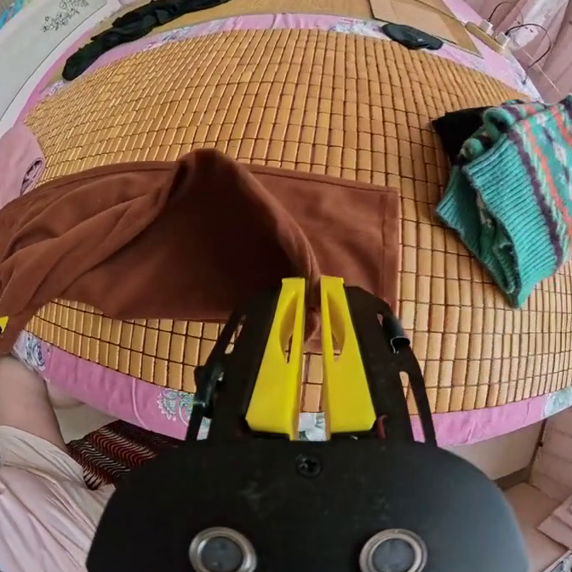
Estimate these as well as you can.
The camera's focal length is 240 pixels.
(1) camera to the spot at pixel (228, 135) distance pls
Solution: 32.0 centimetres
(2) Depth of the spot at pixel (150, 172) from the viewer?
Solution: 32.1 centimetres
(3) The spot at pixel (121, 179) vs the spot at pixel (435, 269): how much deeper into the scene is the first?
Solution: 5.1 centimetres
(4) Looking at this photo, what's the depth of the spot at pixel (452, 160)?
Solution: 27.6 centimetres
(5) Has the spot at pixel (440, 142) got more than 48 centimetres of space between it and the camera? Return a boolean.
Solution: false
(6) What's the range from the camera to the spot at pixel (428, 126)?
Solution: 29.8 centimetres
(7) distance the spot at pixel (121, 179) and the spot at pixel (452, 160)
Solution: 53.2 centimetres
